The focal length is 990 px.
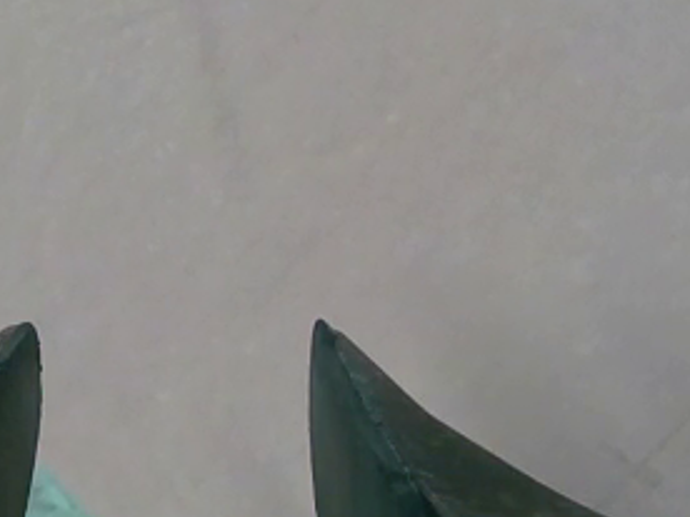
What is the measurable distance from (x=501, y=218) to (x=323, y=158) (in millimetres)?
52

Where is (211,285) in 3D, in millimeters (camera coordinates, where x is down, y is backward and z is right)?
(8, -285, -39)

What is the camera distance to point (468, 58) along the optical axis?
27.7 centimetres

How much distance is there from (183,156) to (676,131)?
5.29 inches

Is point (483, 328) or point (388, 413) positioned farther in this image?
point (483, 328)

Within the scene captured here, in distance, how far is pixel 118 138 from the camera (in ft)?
0.931

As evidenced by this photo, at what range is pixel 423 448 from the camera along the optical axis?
3.93 inches

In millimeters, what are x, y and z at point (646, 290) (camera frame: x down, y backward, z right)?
(9, -278, 80)

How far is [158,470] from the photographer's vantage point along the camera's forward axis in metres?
0.291

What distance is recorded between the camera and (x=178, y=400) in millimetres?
288

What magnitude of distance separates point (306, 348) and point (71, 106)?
99 mm

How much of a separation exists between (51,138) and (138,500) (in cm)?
11.2

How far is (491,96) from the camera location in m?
0.277

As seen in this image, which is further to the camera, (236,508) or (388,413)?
(236,508)

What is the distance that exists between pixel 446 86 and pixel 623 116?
47 millimetres

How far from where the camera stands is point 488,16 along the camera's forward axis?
0.276 meters

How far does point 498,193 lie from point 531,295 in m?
0.029

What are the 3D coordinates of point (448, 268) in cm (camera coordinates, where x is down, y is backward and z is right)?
(0.3, -28.1, 2.8)

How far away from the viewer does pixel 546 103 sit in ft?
0.906

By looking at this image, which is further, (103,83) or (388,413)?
(103,83)

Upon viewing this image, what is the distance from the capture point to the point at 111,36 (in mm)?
282
